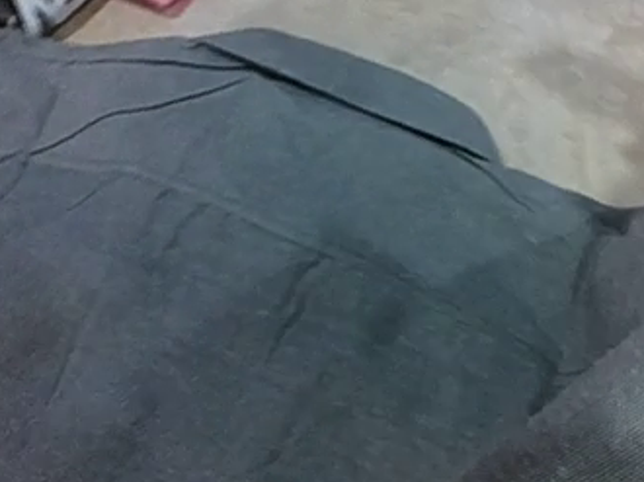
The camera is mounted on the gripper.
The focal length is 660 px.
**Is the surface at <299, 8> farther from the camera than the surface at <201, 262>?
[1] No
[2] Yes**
2

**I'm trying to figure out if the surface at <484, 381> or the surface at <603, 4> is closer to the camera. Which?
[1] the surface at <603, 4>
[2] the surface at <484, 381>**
2

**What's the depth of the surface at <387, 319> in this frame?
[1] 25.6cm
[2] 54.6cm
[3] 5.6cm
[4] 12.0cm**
1

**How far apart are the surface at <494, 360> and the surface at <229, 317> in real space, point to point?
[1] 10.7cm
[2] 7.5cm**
1

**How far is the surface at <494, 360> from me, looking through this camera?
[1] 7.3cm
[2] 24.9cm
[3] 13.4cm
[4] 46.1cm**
2

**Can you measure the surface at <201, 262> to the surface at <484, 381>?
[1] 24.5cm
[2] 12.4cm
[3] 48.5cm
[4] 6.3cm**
2

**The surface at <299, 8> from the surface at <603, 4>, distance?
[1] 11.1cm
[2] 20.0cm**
2

